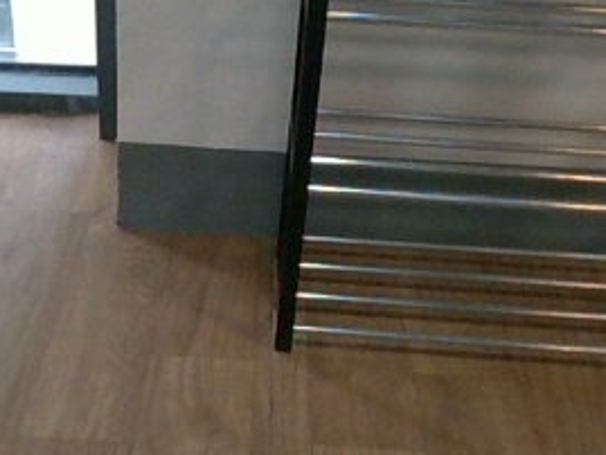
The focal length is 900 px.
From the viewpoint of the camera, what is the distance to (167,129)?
3.429 feet

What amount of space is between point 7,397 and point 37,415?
0.040m

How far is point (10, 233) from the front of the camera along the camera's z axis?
109.1cm

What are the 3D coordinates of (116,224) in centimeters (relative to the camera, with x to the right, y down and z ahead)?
(-23.7, -0.4, 112.3)

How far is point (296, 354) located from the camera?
3.010ft

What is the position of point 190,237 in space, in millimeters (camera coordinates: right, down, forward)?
(-140, 13, 1104)

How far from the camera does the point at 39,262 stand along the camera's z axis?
1.039 m

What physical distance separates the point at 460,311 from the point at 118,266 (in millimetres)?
390

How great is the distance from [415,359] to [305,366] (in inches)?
4.47

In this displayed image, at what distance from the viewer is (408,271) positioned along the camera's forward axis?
103.1 cm

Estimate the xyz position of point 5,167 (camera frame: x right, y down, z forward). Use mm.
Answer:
(-421, -85, 1239)

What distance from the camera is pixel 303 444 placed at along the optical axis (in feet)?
2.652

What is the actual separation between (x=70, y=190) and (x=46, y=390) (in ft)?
1.363

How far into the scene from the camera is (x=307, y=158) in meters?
0.853

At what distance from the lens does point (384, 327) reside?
0.963 m

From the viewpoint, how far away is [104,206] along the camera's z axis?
1162 mm
